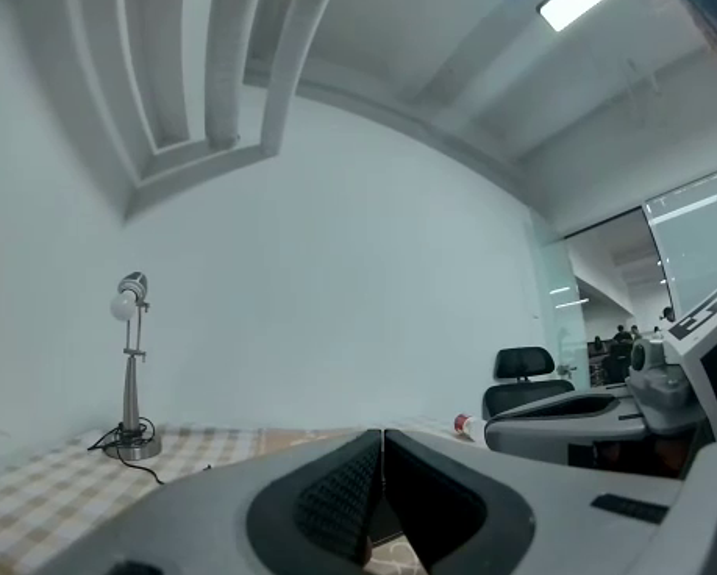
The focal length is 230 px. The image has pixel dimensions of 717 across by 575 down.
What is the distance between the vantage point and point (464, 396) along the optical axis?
101.7cm

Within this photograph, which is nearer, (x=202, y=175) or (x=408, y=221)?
(x=202, y=175)

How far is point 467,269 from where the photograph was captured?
1.277m

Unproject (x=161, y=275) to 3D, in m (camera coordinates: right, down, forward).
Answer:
(-0.673, -0.056, 0.693)

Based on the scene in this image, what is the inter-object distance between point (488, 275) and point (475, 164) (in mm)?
1173

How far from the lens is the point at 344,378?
82.8 cm

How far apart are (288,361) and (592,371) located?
308.6 centimetres

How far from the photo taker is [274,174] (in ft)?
3.183

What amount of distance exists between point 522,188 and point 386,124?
1.850 meters

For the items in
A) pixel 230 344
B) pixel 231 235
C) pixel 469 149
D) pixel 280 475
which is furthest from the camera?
pixel 469 149

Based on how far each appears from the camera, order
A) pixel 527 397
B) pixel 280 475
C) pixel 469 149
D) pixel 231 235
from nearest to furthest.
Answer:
pixel 280 475
pixel 231 235
pixel 527 397
pixel 469 149

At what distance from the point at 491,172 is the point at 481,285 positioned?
1.387m

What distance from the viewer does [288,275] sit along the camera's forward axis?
2.841 feet

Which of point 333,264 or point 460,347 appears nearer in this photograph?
point 333,264

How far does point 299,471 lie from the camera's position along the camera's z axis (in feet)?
0.212

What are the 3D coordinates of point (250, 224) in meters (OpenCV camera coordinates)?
(-0.412, -0.247, 0.869)

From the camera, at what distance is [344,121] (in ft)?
4.092

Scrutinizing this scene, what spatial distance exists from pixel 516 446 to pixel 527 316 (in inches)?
67.75

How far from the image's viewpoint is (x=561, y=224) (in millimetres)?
2113

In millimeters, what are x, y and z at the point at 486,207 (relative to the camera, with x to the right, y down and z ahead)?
(937, -622, 1584)

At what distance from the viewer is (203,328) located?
0.702 m

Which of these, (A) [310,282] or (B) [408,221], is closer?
(A) [310,282]

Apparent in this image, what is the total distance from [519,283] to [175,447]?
200.2 cm
